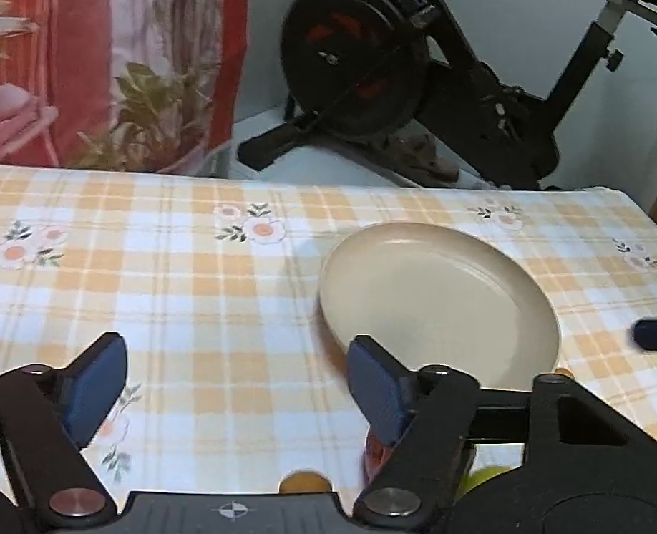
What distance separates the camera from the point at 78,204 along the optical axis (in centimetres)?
44.4

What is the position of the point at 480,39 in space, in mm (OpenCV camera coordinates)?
(471, -650, 1439)

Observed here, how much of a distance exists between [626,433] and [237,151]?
1509 mm

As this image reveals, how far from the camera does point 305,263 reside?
0.445m

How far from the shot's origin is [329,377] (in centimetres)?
36.1

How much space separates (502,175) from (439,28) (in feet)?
1.325

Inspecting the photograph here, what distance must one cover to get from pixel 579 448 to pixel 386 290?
35.4 centimetres

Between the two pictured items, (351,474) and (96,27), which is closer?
(351,474)

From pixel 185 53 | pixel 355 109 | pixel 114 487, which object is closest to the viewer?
pixel 114 487

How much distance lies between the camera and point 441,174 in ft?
5.217

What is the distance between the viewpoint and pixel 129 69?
0.753 m

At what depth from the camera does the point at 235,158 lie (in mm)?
1487

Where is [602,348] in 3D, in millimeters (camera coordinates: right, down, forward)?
(247, 76, 431)

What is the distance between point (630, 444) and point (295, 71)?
62.20 inches

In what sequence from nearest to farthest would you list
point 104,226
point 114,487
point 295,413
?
point 114,487 → point 295,413 → point 104,226

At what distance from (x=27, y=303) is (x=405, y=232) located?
1.035 feet

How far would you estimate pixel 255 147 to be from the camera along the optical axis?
1.479 meters

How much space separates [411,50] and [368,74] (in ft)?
0.492

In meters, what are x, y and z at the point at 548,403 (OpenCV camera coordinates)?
(0.041, 0.025, 0.090)

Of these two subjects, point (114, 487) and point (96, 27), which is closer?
point (114, 487)

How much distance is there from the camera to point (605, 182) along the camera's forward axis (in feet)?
4.703

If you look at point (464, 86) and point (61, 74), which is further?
point (464, 86)

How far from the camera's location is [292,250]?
1.492 ft
